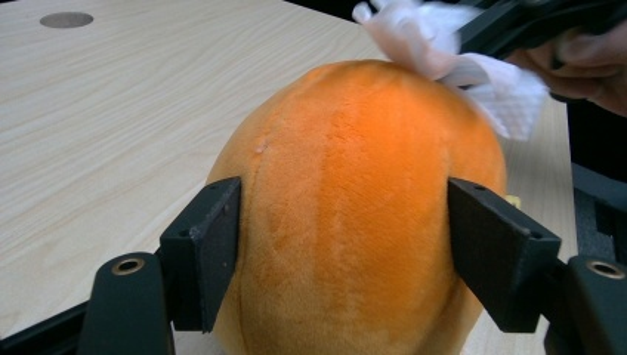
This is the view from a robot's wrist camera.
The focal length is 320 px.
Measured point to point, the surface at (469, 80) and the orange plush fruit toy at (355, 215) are 7.0 centimeters apart.
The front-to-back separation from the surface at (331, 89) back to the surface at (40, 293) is 5.5 centimeters.
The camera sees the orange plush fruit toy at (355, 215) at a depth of 7.7 centimeters.
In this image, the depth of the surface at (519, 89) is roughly 12.1 centimeters.
